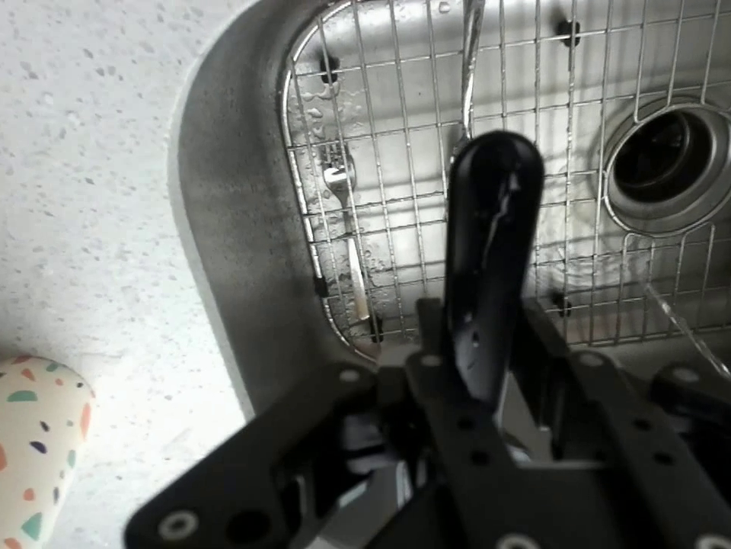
Question: The sink @ x=241, y=191 — depth, in centimeters? Digits only.
Answer: 37.1

Question: Determine whether the spot at pixel x=556, y=117 is positioned at a distance of less than 100 centimeters from the camera. Answer yes or no.
Answer: Yes.

Question: how far away is the spot at pixel x=448, y=91 from the camera in this shot
Measure in centimeters. Digits only.
Answer: 45.2

Question: What depth does the camera see the spot at pixel x=209, y=374 at, in centimeters? Digits only.
Answer: 30.4

Question: What's the depth to the spot at pixel x=540, y=275, in centimeters? Digits only.
Answer: 54.4

Question: Now determine: the spot at pixel x=655, y=492 or the spot at pixel x=312, y=517, which is farther from the camera?
Answer: spot at pixel x=312, y=517

Question: Along the viewing direction, how far away is the spot at pixel x=182, y=93, in centimeters? Digits only.
Answer: 23.2

